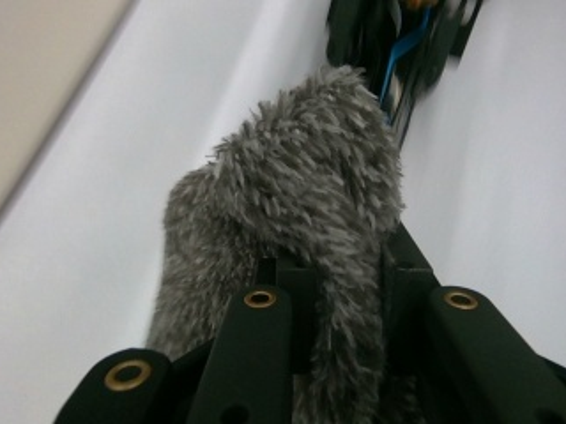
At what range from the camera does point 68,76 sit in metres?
0.227

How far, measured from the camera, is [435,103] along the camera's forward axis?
20.6 centimetres

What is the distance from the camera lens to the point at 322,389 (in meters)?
0.083

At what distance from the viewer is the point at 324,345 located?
0.272 feet

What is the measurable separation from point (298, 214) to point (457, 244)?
0.390 feet

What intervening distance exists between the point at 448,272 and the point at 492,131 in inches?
3.22

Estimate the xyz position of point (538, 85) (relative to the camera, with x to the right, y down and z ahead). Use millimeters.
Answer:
(140, -70, 203)

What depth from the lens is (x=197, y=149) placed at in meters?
0.215

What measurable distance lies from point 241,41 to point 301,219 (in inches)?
7.48

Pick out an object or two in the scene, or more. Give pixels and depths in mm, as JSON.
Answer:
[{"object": "fluffy grey cloth", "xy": [308, 204], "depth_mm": 89}]

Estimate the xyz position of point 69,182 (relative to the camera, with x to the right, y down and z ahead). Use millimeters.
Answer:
(-117, -16, 217)

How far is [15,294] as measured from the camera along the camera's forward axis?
0.643 ft

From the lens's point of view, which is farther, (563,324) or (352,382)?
(563,324)

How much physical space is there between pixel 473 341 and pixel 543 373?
0.010m

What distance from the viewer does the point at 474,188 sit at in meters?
0.186

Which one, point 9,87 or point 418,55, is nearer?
point 418,55

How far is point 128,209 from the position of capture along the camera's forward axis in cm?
20.6
